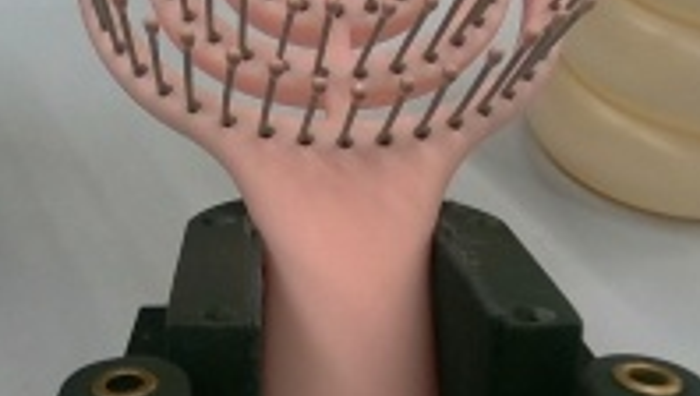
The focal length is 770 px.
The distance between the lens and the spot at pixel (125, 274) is 22.4 cm.
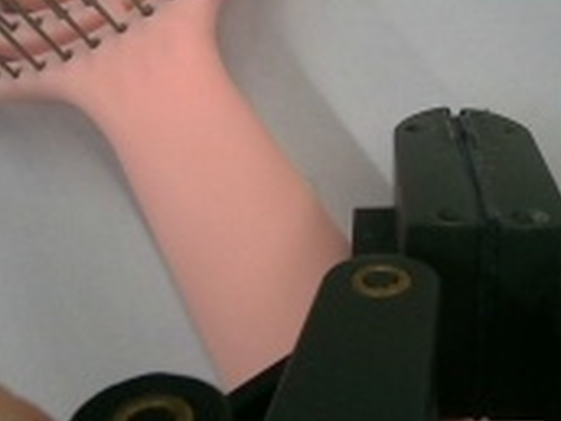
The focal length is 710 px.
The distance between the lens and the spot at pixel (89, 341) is 12.6 cm.
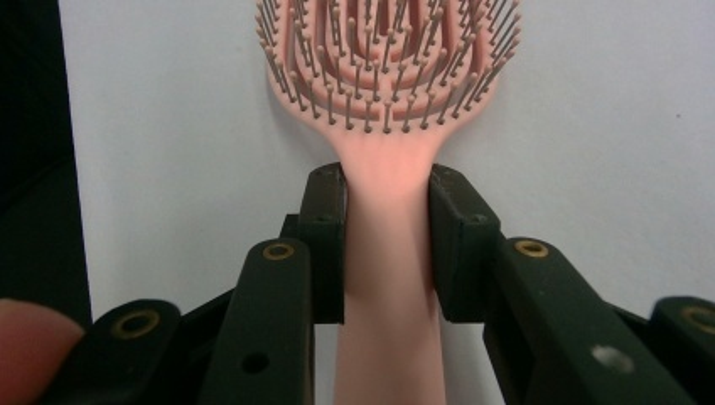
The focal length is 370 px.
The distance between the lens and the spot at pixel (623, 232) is 11.2 cm.
